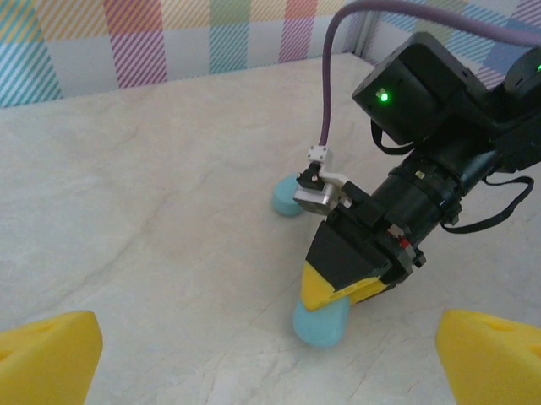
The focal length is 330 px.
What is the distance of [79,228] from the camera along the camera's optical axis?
1.127 feet

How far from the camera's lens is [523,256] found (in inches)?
15.72

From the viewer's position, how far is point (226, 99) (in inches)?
22.47

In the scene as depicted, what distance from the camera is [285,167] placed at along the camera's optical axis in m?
0.460

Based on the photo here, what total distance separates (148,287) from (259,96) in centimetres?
40.9

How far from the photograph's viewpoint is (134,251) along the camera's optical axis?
33.3cm

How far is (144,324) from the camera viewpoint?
282 millimetres

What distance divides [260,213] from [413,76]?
0.712 feet

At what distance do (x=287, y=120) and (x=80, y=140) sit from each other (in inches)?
12.21

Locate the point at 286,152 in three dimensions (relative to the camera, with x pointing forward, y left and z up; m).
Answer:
(0.485, -0.030, 0.075)

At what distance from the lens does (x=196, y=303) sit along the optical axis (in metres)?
0.303

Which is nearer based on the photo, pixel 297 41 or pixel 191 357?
pixel 191 357

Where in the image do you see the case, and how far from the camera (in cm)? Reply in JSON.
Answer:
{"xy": [322, 324], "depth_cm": 27.3}

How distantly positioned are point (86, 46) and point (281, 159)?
1.130 ft

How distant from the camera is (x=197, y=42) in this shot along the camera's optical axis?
23.66 inches

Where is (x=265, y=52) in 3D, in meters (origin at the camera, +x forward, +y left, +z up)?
(0.708, 0.000, 0.324)

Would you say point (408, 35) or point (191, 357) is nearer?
point (191, 357)
